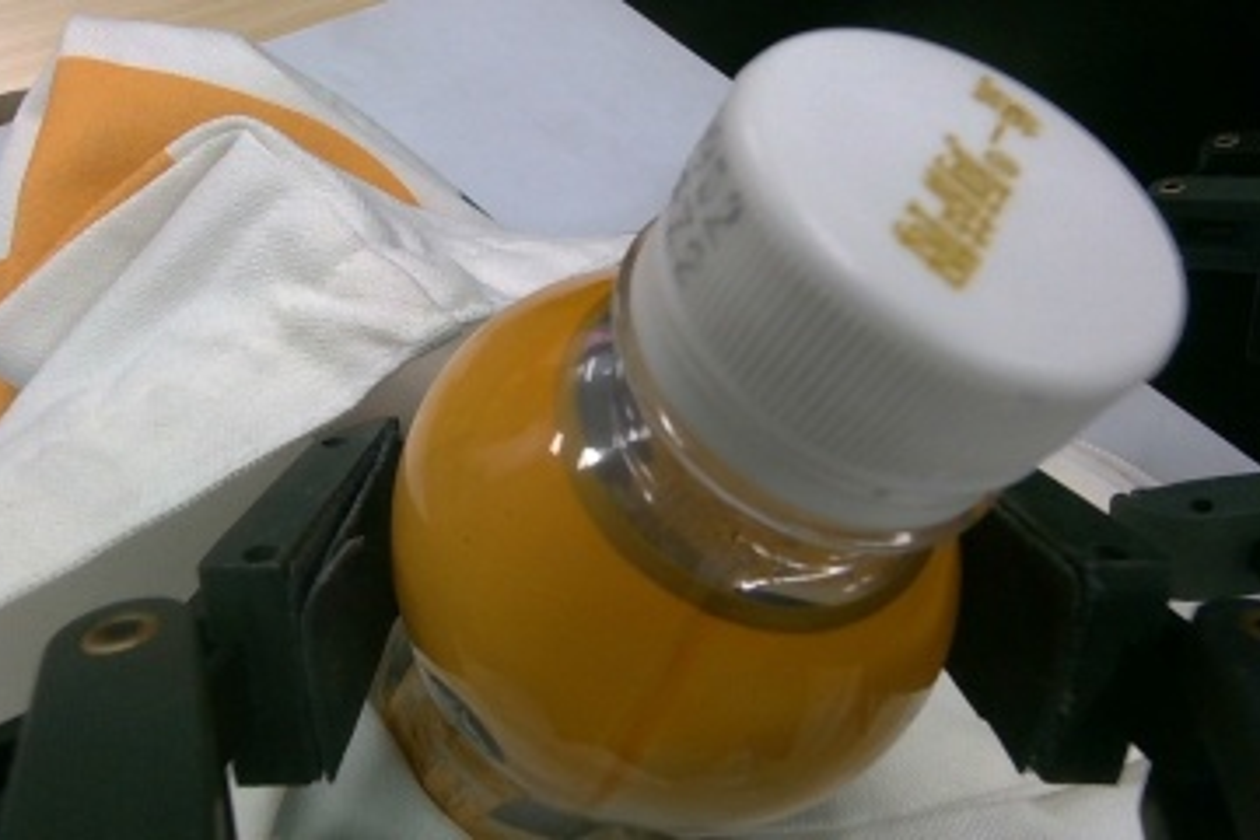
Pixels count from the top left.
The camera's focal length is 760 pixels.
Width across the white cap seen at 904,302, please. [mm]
23 millimeters or so.
